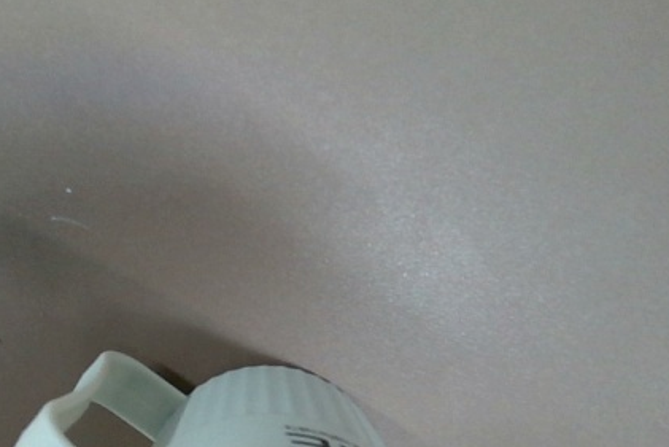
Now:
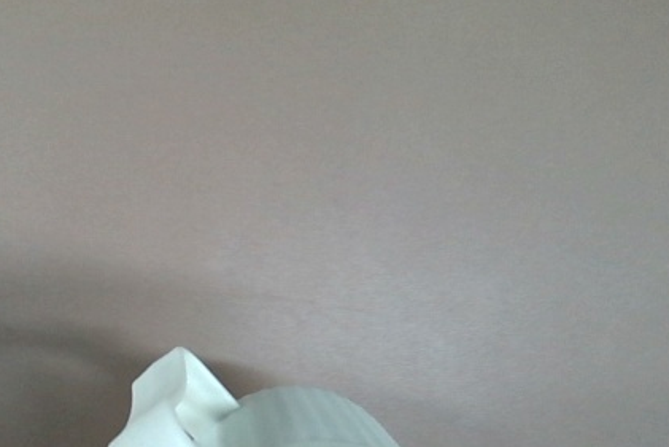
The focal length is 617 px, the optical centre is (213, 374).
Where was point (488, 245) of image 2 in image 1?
out of view
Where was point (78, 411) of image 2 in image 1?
out of view
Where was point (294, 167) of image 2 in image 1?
out of view
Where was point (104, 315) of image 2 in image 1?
out of view
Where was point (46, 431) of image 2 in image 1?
out of view
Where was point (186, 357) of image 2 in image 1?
moved
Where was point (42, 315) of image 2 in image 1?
out of view
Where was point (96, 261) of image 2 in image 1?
out of view
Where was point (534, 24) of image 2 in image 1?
out of view
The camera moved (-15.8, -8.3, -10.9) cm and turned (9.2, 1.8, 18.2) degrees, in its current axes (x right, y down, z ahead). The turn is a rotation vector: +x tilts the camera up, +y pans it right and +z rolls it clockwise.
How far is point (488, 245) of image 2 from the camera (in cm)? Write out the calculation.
Match in image 1: out of view, so can't triangulate
Depth ≈ 27.7 cm
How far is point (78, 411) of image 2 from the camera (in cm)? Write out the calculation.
Match in image 1: out of view, so can't triangulate
Depth ≈ 28.2 cm
